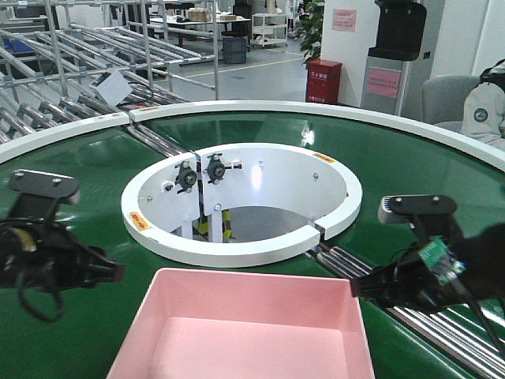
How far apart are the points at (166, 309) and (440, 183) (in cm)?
90.3
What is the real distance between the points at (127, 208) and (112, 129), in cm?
74.1
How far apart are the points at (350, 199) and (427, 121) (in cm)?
138.9
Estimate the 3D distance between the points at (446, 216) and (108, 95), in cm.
191.9
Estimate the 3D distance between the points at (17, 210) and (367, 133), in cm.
145.7
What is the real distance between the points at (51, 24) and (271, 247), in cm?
195.1
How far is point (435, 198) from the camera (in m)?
0.422
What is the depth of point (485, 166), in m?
1.248
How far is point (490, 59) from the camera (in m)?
2.997
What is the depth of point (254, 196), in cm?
137.6
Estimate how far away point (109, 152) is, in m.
1.368
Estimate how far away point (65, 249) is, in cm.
41.1
